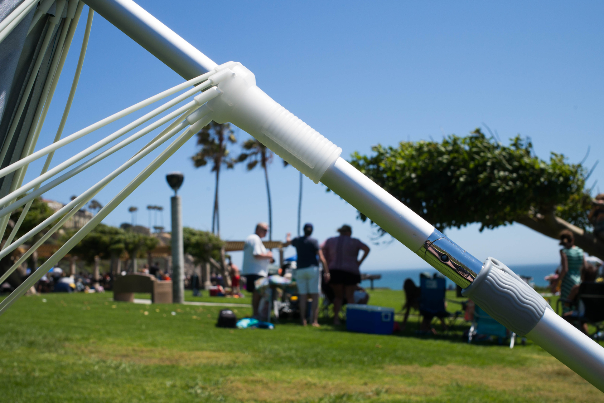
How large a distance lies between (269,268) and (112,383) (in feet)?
24.6

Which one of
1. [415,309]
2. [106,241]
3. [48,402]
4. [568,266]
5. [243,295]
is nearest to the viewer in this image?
[48,402]

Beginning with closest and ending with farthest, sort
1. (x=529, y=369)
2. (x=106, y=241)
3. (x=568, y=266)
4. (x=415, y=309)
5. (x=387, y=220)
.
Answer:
(x=387, y=220) → (x=529, y=369) → (x=568, y=266) → (x=415, y=309) → (x=106, y=241)

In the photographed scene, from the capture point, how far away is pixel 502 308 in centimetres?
136

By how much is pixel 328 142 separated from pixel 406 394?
384 centimetres

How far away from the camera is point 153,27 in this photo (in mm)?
1462

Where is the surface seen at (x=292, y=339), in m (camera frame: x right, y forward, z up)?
(-0.14, 7.49, -1.92)

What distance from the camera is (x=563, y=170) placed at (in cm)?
989

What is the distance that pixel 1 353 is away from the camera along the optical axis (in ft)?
18.9

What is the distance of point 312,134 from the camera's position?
140 cm

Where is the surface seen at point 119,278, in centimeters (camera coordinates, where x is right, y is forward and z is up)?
(-525, 1529, -222)

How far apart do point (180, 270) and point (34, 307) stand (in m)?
5.05

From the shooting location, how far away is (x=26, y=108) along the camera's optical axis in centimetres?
181

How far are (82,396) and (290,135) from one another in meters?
3.78

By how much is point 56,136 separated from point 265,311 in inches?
337

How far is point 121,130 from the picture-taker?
1.33 m

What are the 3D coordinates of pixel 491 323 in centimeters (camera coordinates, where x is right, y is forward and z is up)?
(294, 846, -190)

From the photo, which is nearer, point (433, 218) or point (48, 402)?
point (48, 402)

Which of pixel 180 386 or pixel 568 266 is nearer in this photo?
pixel 180 386

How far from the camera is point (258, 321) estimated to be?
944cm

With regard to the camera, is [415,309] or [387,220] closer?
[387,220]

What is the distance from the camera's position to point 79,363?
17.9ft

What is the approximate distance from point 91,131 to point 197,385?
3.81 metres
